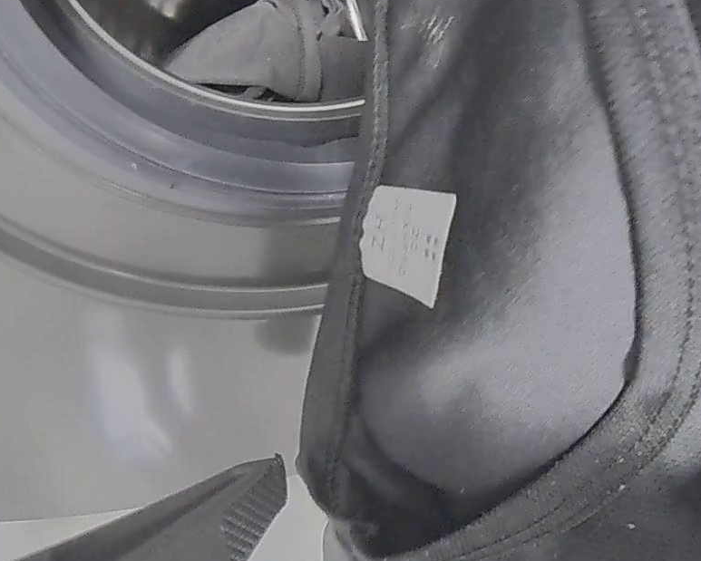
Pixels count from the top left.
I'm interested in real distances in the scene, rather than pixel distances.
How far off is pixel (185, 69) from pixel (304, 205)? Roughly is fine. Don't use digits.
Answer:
one hundred sixty-nine millimetres
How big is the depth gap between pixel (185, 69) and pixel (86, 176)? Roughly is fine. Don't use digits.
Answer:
one hundred twenty-one millimetres
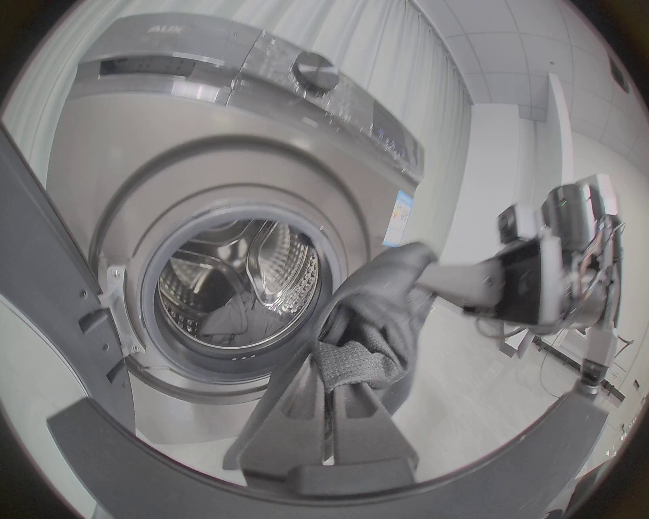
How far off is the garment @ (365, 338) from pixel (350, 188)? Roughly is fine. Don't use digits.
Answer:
two hundred twenty-five millimetres
